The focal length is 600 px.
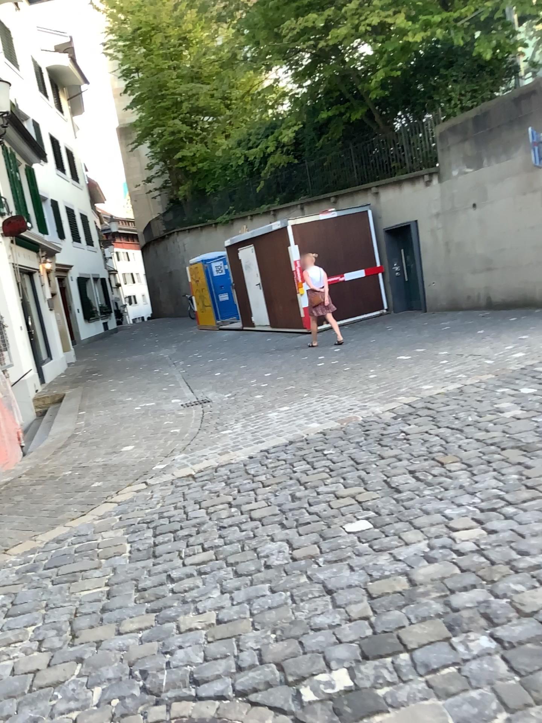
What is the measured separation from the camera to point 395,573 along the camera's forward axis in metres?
2.51

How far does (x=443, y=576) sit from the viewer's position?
2.41 m

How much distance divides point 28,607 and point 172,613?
0.79 metres

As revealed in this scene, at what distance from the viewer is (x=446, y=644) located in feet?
6.50

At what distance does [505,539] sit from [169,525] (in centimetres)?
193

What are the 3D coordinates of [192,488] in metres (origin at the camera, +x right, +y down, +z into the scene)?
(-0.55, 0.96, 4.25)

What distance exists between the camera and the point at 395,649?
200 centimetres

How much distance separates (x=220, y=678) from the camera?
2012 mm

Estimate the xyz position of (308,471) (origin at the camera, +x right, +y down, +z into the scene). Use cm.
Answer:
(26, 82, 414)

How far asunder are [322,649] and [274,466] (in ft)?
7.71

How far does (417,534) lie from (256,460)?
6.38 ft

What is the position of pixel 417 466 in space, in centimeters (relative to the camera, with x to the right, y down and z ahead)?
(95, 72, 382)

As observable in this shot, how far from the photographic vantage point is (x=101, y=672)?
219 cm

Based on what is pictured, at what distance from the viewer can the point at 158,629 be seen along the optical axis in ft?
8.00

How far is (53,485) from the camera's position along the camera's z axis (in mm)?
4801

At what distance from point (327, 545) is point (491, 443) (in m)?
1.62

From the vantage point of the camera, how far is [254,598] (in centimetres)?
256
